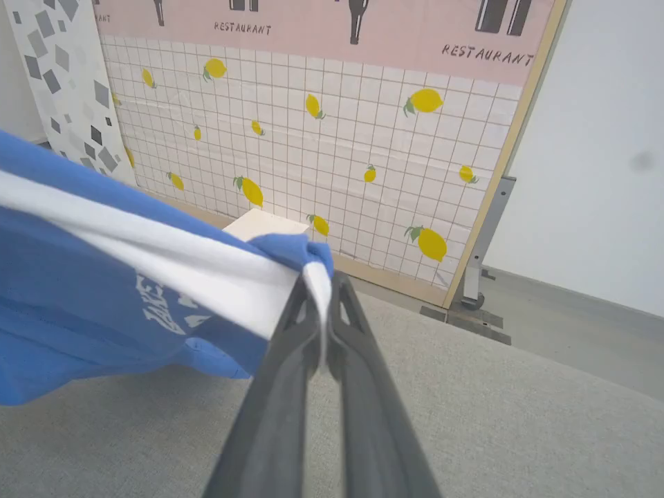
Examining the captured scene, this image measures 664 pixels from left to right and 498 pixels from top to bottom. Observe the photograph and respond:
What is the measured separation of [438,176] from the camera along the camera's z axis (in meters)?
0.855

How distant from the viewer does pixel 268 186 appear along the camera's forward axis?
3.550 ft

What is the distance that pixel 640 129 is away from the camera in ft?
2.483

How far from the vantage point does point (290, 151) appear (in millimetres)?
985

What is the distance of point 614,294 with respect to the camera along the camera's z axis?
0.959 meters

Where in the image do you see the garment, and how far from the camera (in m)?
[41,290], 0.181 m

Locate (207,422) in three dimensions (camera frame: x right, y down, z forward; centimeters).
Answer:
(-12.2, 17.1, 32.8)

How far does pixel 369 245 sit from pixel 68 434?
840 millimetres

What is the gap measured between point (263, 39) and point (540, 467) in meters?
0.983

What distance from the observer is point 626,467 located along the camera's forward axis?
0.342 metres

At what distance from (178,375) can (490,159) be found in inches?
29.83

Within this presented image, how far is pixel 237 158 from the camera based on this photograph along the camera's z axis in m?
1.076

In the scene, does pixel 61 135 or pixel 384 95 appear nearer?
pixel 384 95

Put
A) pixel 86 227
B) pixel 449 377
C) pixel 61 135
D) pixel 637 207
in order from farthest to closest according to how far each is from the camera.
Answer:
pixel 61 135 → pixel 637 207 → pixel 449 377 → pixel 86 227

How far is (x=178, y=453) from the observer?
303 mm

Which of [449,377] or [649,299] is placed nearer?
[449,377]

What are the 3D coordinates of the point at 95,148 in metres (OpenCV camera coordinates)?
(-0.984, -0.420, 1.351)

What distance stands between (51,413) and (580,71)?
1.072 metres
